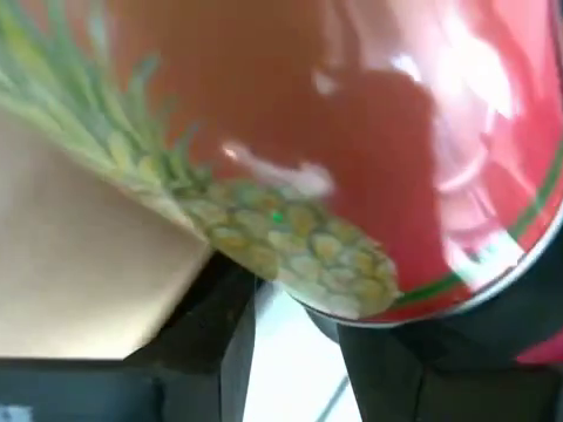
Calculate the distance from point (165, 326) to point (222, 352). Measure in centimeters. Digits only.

4.9

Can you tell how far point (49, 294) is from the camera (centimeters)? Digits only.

8.0

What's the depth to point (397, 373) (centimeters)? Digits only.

6.9

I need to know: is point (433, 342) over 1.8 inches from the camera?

yes

